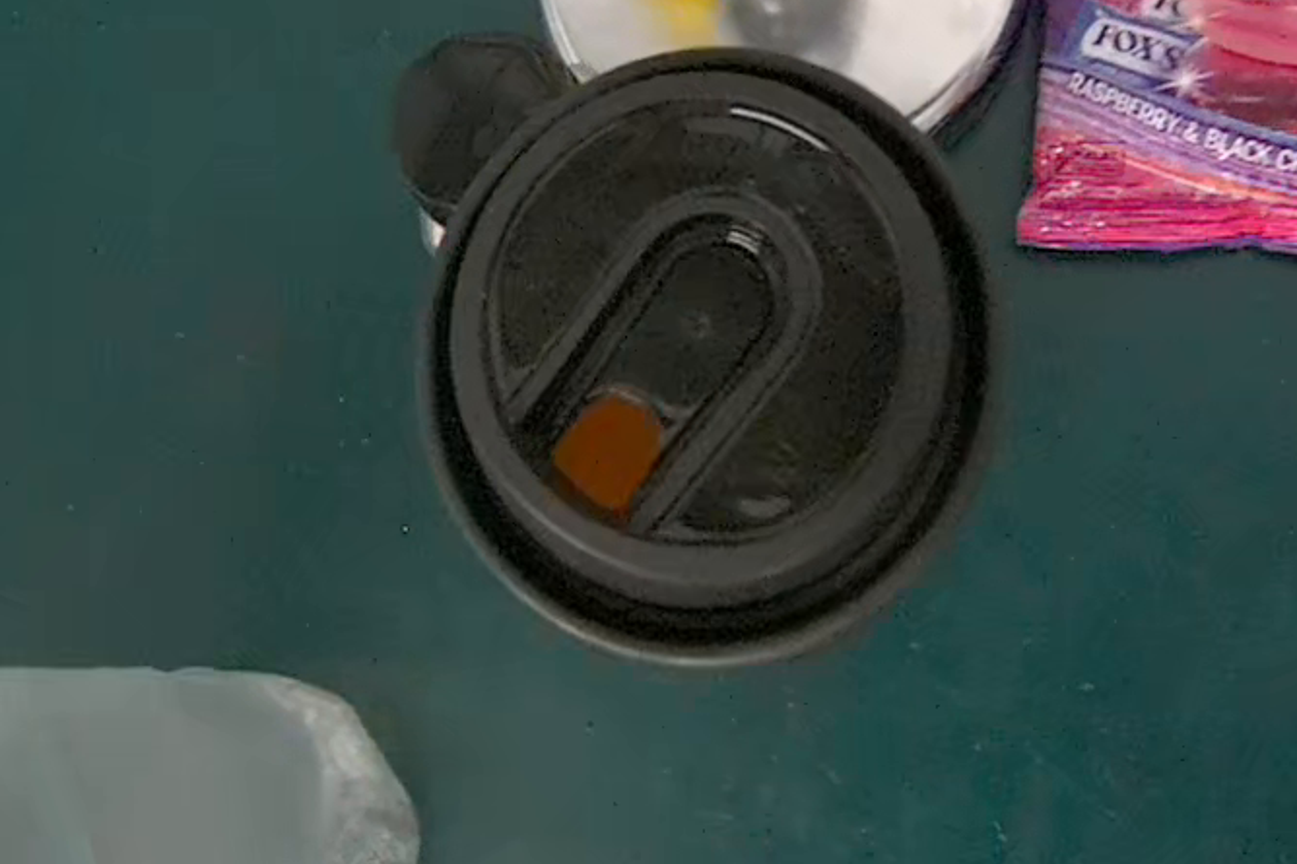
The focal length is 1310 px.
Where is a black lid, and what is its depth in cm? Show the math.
Location: (707, 311)
Edges: (430, 355), (987, 355)
Apparent size = 987 − 430 = 557 px
Physical size ≈ 8.2 cm
Depth = focal length × physical size / apparent size = 1310 × 8.2 / 557 = 19.3 cm
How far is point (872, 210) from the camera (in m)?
0.19
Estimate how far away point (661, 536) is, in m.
0.18
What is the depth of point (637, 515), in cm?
18.2
